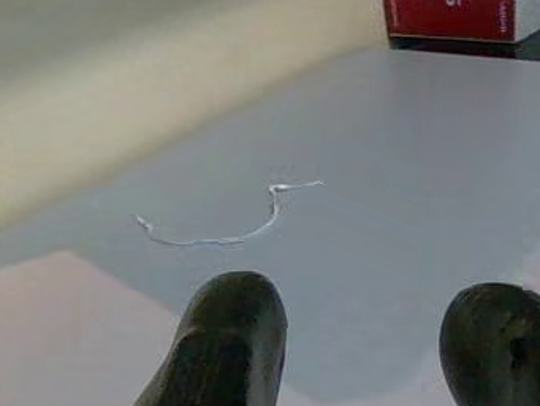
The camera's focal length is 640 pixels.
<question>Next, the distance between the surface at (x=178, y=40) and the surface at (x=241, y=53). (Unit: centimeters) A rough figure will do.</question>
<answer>7 cm</answer>
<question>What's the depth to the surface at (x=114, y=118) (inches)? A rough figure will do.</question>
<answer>21 in</answer>
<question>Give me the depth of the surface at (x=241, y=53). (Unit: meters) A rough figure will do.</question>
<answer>0.60 m</answer>
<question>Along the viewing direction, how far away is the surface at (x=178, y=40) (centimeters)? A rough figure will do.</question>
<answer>56 cm</answer>
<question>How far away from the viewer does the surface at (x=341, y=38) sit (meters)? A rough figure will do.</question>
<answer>0.67 m</answer>
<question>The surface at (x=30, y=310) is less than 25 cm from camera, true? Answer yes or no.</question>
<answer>no</answer>
